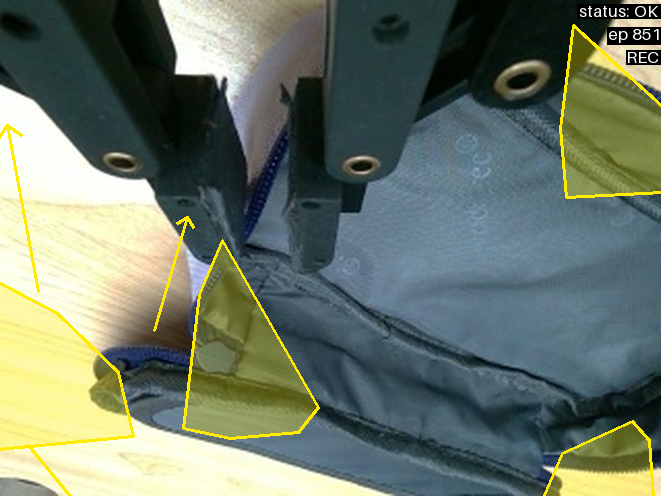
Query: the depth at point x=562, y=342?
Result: Measured from the camera, point x=562, y=342 is 0.189 meters away.
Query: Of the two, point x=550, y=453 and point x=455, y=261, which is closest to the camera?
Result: Out of point x=550, y=453 and point x=455, y=261, closest to the camera is point x=455, y=261.
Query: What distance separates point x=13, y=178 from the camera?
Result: The camera's distance to point x=13, y=178 comes out to 0.144 meters.
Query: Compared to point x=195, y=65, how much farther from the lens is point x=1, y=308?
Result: In this image, point x=1, y=308 is behind point x=195, y=65 by roughly 0.056 meters.
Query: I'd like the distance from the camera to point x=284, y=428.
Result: Judging by eye, point x=284, y=428 is 0.161 meters from the camera.
